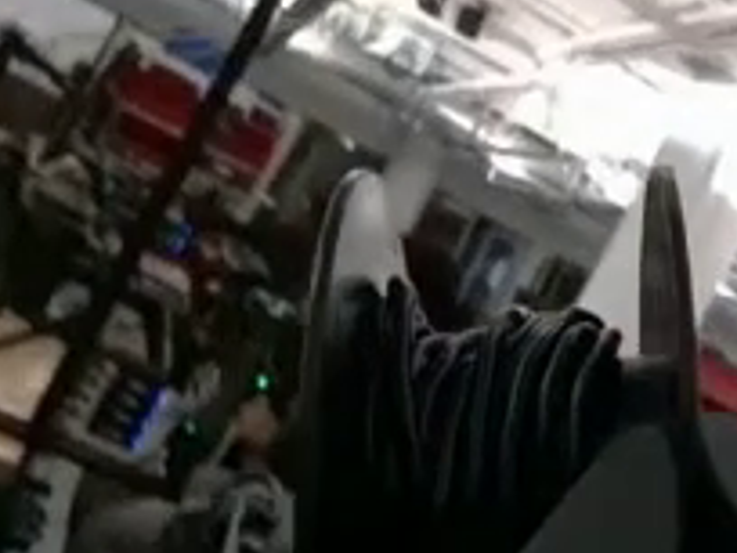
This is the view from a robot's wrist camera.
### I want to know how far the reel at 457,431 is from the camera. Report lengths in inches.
Approx. 4.8in

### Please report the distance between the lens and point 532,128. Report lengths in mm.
Approx. 5390mm

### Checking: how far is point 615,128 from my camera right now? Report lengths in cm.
Approx. 534.0cm

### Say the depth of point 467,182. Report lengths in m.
Approx. 5.402m

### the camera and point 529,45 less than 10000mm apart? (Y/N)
Y

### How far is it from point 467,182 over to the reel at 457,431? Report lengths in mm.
Approx. 5318mm

